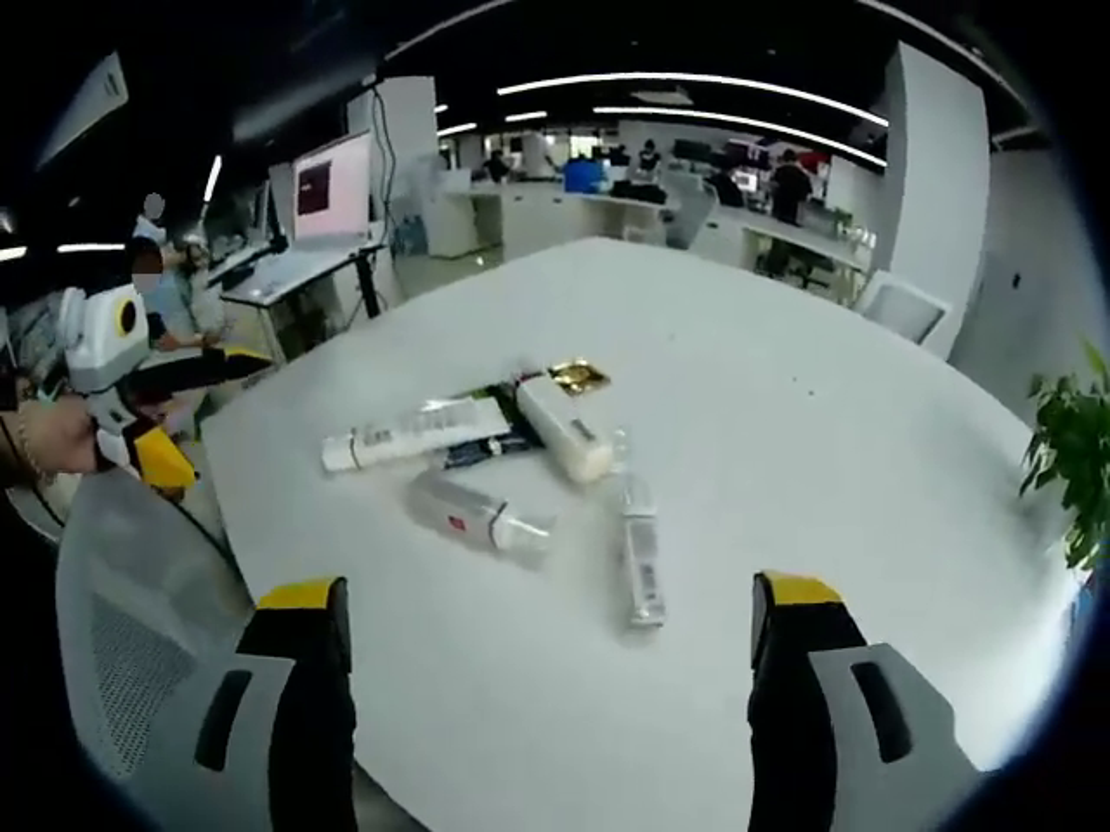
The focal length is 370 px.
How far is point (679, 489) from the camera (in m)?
0.309
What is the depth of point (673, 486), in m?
0.313
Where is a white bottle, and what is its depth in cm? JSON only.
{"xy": [576, 442], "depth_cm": 30.5}
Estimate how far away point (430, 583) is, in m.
0.245
